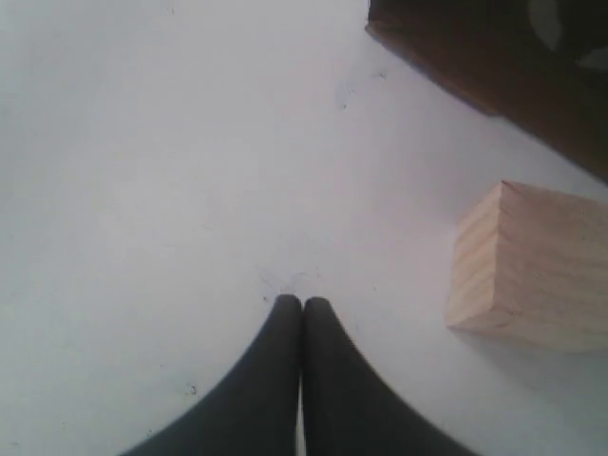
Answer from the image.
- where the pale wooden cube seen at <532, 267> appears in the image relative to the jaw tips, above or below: above
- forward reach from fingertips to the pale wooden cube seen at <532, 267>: 7.8 cm
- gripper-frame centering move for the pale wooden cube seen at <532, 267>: 10.0 cm to the right, 2.2 cm down
